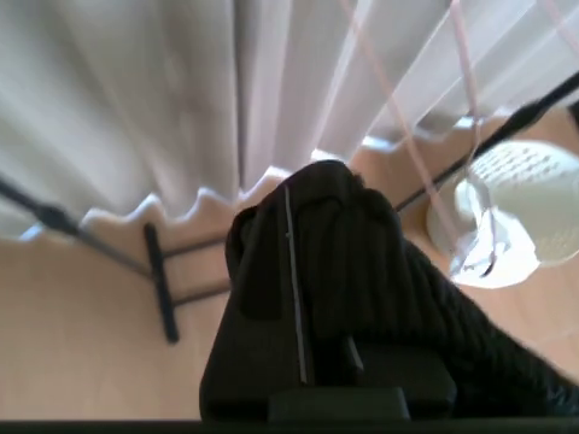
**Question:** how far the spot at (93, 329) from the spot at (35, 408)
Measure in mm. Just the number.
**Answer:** 274

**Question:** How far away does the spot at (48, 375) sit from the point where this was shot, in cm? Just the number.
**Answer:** 120.0

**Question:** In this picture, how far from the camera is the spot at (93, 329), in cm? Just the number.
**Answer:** 125.4

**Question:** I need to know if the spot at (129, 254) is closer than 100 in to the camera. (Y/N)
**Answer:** Y

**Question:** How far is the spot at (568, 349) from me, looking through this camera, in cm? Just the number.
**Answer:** 139.9

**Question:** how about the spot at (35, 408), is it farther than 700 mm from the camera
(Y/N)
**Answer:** Y

